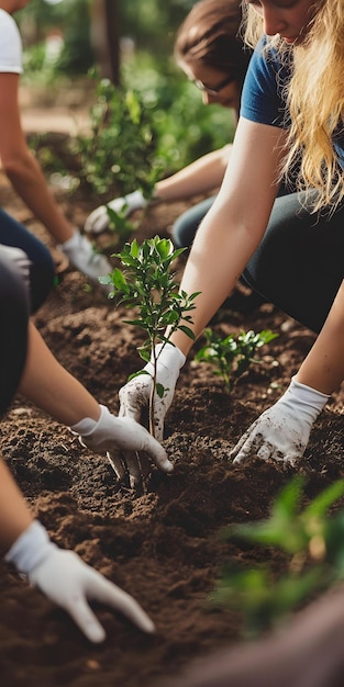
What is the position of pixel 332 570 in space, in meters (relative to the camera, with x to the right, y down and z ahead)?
(0.23, 0.33, 1.21)

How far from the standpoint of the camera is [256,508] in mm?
1904

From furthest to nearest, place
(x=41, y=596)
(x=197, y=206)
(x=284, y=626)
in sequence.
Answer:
(x=197, y=206), (x=41, y=596), (x=284, y=626)

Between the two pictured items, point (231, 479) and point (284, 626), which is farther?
point (231, 479)

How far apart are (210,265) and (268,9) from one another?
671mm

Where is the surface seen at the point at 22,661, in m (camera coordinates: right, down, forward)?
(-0.24, 0.50, 1.34)

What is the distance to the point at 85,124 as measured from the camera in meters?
7.75

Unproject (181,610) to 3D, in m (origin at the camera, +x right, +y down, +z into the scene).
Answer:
(0.02, 0.49, 1.55)

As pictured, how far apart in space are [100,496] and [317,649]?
3.63 feet

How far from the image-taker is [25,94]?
11391 millimetres

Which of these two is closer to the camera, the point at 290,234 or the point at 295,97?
the point at 295,97

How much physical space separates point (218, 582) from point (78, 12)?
516 inches

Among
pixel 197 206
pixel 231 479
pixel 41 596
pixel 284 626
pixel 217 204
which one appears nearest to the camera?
pixel 284 626

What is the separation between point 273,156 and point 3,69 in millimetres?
1013

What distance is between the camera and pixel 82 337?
3100mm

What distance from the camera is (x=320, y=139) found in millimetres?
2051

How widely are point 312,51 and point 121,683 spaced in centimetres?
141

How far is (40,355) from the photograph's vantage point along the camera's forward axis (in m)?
1.77

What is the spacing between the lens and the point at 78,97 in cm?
1074

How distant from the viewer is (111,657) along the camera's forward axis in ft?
4.48

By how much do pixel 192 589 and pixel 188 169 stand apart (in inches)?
88.0

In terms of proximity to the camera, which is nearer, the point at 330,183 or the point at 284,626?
the point at 284,626

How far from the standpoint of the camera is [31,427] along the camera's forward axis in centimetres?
246
